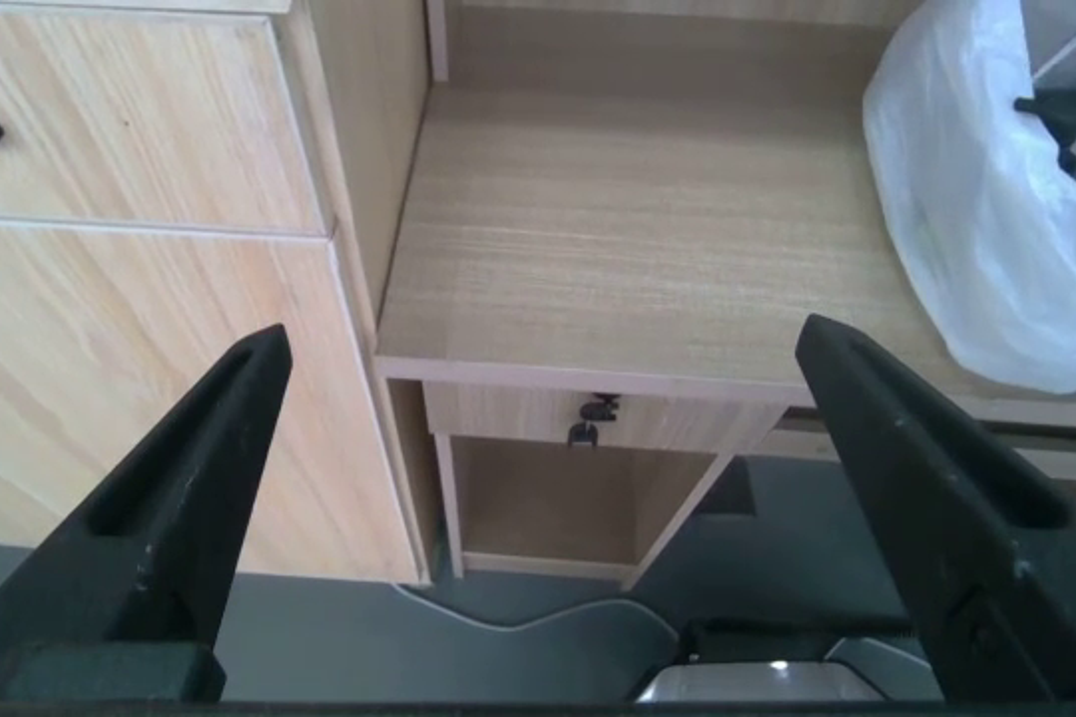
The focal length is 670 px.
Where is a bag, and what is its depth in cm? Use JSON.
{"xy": [997, 180], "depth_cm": 38.5}
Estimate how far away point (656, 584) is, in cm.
101.3
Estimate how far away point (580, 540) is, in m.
0.943
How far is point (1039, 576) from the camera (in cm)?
7.3
